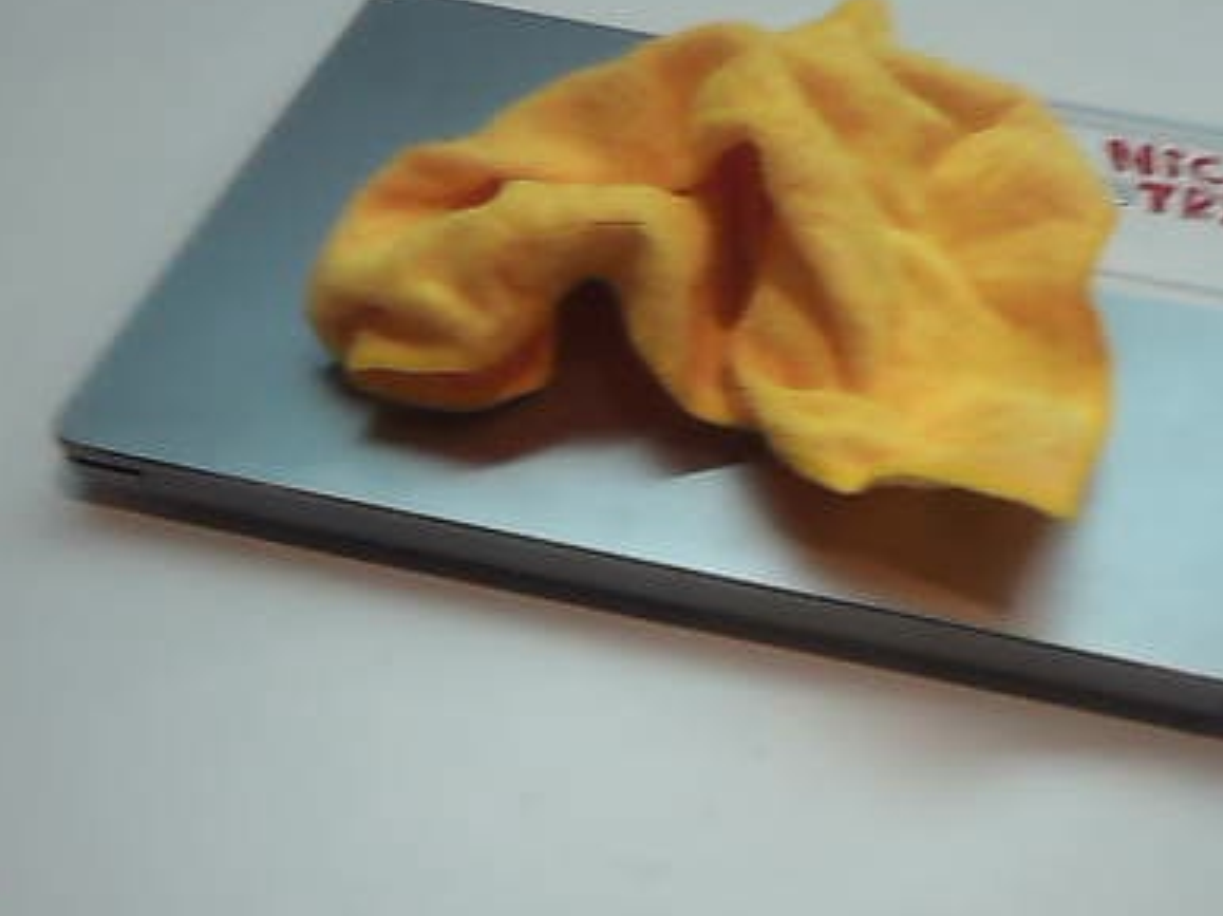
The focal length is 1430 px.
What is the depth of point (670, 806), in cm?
32.6
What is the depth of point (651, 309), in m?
0.35
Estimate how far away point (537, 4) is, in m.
0.54
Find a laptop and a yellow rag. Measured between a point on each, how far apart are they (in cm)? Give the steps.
Laptop: pixel (1189, 606), depth ~ 34.3 cm
Yellow rag: pixel (844, 236), depth ~ 34.6 cm
Offset across the image ~ 12.1 cm
Depth offset = 34.6 - 34.3 = 0.3 cm
Distance = sqrt(offset across the image**2 + depth offset**2) = sqrt(12.1**2 + 0.3**2) = 12.1 cm
